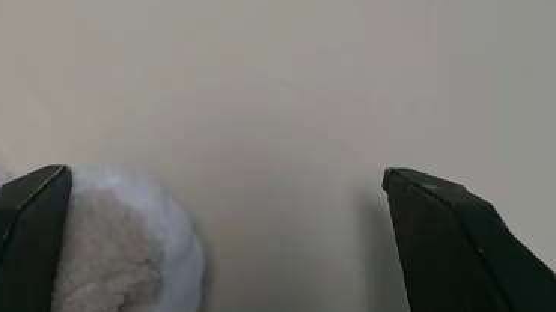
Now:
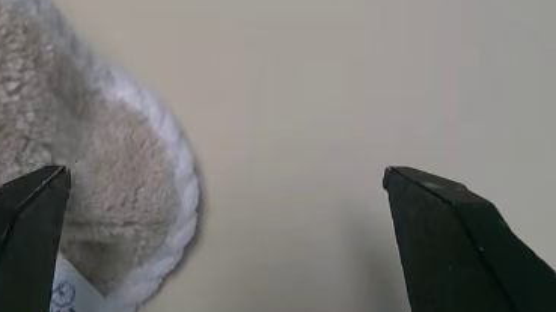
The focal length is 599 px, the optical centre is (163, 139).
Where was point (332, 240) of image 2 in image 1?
[255, 240]
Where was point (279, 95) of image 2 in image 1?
[133, 68]
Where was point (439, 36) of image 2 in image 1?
out of view
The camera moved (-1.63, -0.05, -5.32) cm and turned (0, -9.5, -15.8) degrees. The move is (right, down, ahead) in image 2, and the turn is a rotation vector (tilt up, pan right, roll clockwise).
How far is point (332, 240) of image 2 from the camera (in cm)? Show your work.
In image 1: (255, 240)
Lens distortion: small
Corrected for the turn = (255, 240) rotated by (0, 9.5, 15.8) degrees = (326, 280)
Shift in y = 280 − 240 = 40 px
Pixels from centre = 280 − 139 = 141 px
Depth = (focal length × move down − pixels from centre × move ahead) ÷ shift = (599 × (-0.05) − 141 × (-5.32)) ÷ 40 = (-29.95 − (-750.12)) ÷ 40 = 720.17 ÷ 40 = 18.0 cm
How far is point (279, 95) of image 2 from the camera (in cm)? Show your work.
In image 1: (133, 68)
Lens distortion: small
Corrected for the turn = (133, 68) rotated by (0, 9.5, 15.8) degrees = (252, 76)
Shift in x = 252 − 279 = -27 px
Pixels from centre = 252 − 163 = 89 px
Depth = (focal length × move right − pixels from centre × move ahead) ÷ shift = (599 × (-1.63) − 89 × (-5.32)) ÷ (-27) = (-976.37 − (-473.48)) ÷ (-27) = -502.89 ÷ (-27) = 18.6 cm
